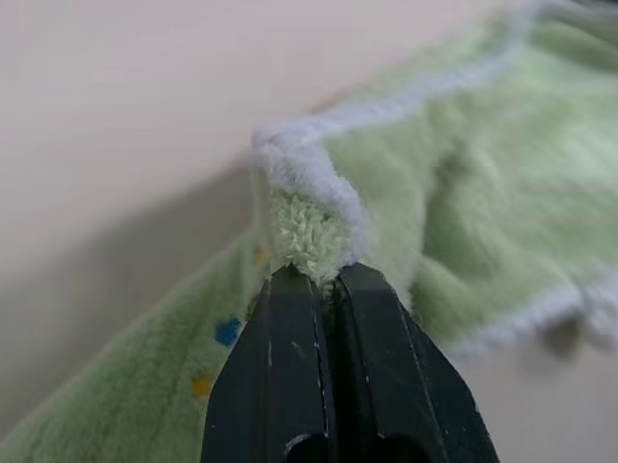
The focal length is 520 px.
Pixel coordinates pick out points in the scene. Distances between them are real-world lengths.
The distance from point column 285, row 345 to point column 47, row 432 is 68 mm.
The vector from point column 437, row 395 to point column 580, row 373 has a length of 134 mm.
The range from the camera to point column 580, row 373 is 174 mm.
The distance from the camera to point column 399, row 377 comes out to 65 mm.
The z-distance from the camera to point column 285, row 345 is 69 mm.
